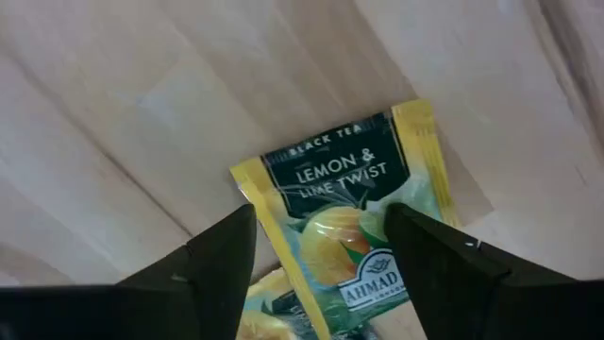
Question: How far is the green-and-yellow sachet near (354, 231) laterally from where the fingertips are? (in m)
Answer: Right by 0.008 m.

